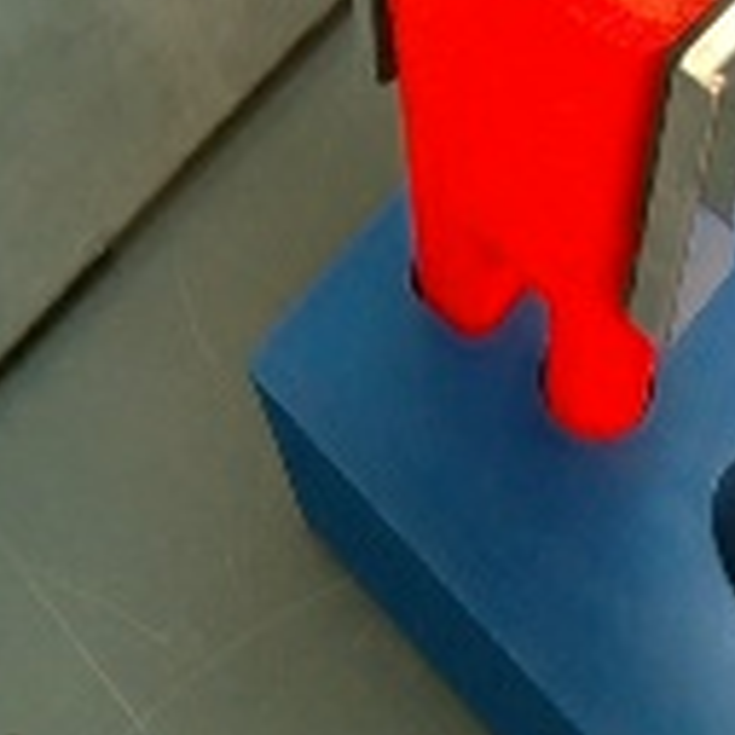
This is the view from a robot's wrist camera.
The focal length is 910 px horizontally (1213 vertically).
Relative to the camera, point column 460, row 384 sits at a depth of 0.179 m.
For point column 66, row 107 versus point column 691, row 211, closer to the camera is point column 691, row 211.
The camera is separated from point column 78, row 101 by 0.273 m.
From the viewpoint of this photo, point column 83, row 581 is 0.234 m away.
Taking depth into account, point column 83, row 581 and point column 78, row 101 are 0.106 m apart.
